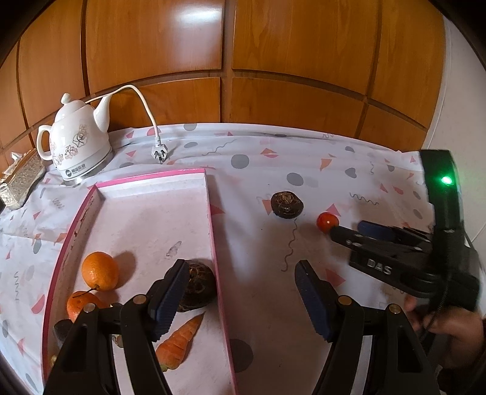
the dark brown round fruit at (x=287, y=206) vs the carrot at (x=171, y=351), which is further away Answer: The dark brown round fruit
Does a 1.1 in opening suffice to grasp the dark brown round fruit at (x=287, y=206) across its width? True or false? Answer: False
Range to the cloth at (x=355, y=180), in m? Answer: 0.326 m
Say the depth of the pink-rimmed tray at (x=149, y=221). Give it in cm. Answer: 21.6 cm
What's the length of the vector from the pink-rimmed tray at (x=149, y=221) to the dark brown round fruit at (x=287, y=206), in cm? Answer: 17.8 cm
